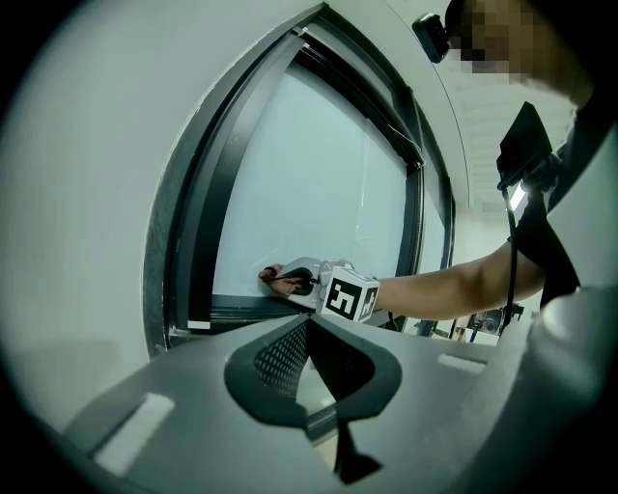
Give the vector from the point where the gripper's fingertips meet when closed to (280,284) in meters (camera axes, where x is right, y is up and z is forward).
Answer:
(-0.065, -0.022, 0.165)

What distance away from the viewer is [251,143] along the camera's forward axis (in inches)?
10.57

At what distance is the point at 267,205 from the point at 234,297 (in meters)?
0.209

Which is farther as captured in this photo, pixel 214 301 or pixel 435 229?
pixel 435 229

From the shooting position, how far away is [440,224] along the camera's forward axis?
4.891ft

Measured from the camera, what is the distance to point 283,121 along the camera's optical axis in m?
0.301

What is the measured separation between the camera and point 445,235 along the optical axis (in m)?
1.727

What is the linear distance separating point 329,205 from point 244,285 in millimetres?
303

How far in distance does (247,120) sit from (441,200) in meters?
2.497

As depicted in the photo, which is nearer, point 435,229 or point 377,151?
point 377,151

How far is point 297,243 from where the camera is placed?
1.173ft

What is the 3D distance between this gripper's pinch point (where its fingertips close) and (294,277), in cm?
18.9

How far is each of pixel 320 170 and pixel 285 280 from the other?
305 mm

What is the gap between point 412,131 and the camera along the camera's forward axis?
2.355ft

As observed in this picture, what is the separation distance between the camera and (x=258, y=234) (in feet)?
0.986

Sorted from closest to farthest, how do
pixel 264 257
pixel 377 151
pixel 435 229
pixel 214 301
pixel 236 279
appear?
pixel 214 301 < pixel 236 279 < pixel 264 257 < pixel 377 151 < pixel 435 229

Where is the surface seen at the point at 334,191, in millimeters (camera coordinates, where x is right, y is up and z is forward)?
(73, 161, 413)

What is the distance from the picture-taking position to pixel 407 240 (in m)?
0.683

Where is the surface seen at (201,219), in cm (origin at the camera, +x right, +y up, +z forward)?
(-14.5, 3.5, 16.7)

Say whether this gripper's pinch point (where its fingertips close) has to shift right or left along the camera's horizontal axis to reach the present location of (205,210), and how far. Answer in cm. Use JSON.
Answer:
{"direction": "left", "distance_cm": 14.8}

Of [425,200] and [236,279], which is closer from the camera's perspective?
[236,279]

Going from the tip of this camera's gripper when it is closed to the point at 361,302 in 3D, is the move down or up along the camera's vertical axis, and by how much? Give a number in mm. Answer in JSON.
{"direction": "down", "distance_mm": 28}

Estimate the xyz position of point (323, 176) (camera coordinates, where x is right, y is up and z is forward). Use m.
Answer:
(0.037, 0.196, 0.385)

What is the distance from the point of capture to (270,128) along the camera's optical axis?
0.287 meters

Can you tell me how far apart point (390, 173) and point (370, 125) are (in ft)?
0.784

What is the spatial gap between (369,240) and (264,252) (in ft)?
1.290

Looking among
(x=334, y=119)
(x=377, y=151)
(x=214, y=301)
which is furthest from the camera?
(x=377, y=151)
